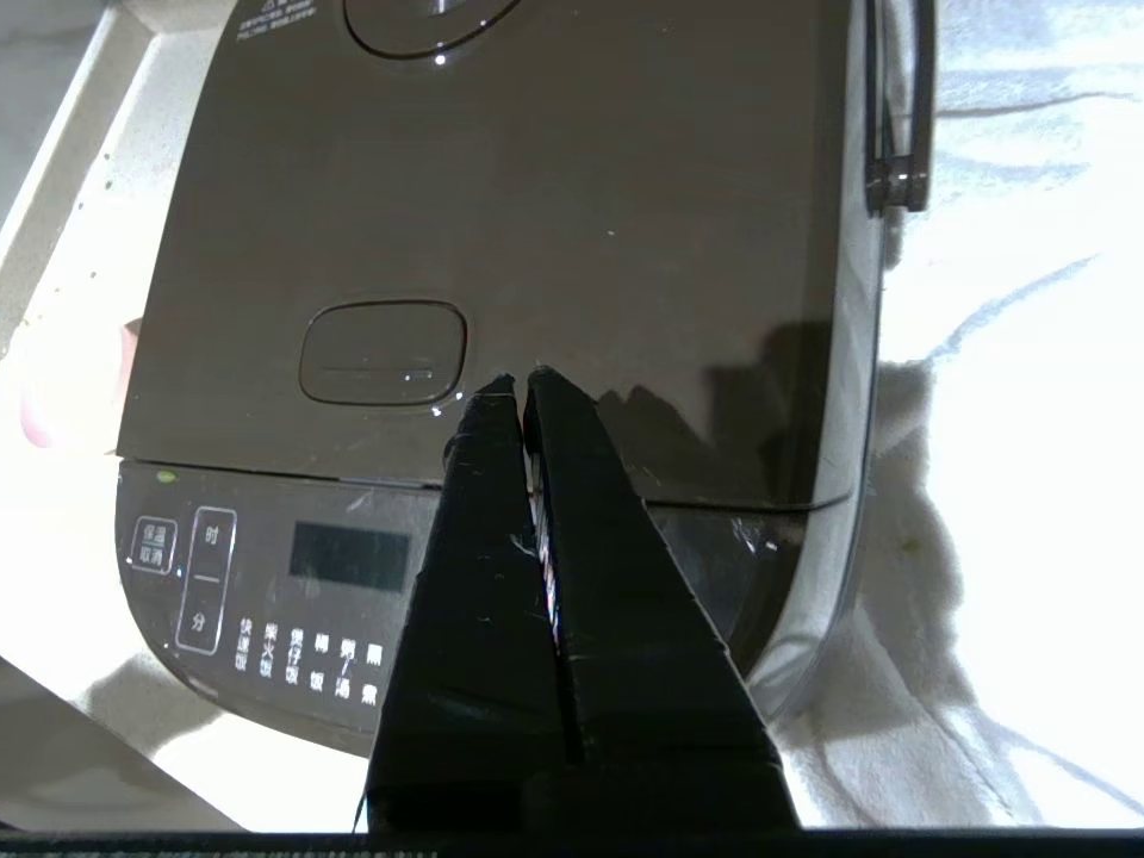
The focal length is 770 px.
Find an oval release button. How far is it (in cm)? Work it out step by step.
Position in the image: (383, 353)
Endpoints: (383, 299), (383, 408)
Apparent size = 408 - 299 = 109 px
Physical size ≈ 3.4 cm
Depth = focal length × physical size / apparent size = 770 × 3.4 / 109 = 24.0 cm
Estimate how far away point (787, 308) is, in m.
0.18
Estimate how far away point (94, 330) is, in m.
0.61
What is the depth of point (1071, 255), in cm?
31.9
